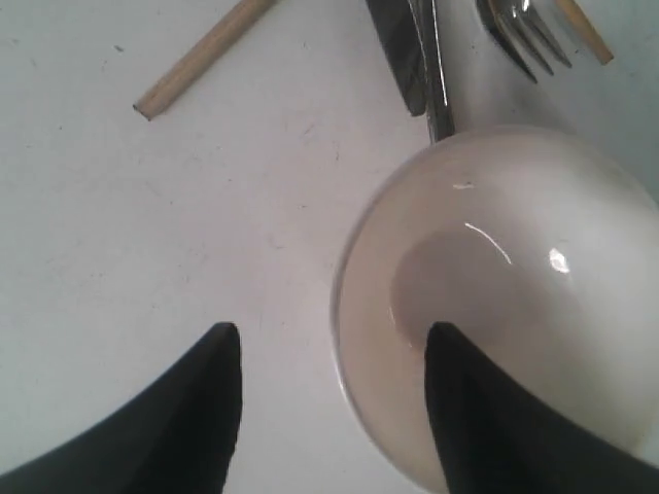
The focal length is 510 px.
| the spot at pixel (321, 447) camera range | 18.3 centimetres |
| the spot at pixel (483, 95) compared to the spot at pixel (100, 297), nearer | The spot at pixel (100, 297) |
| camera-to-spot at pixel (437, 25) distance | 19.9 centimetres |
